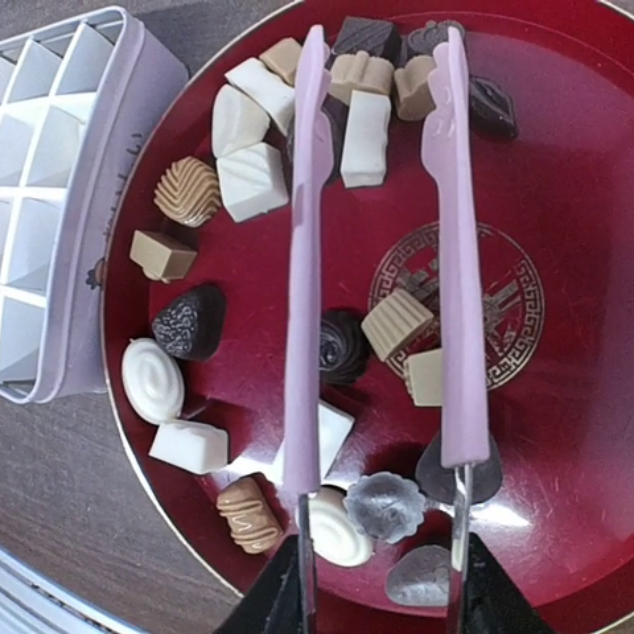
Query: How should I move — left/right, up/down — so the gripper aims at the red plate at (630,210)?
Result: 4.2 inches right and 2.4 inches up.
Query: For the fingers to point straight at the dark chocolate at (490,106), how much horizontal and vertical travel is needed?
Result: Jog 1.7 inches right and 3.8 inches up.
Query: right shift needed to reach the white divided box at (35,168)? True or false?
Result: false
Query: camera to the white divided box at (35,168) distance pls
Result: I'd say 6.2 inches.
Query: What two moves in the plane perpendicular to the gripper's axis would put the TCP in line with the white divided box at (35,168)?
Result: You'd move 6.3 inches left and 3.3 inches up.
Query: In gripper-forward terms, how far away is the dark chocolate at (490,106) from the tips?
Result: I'd say 4.7 inches.
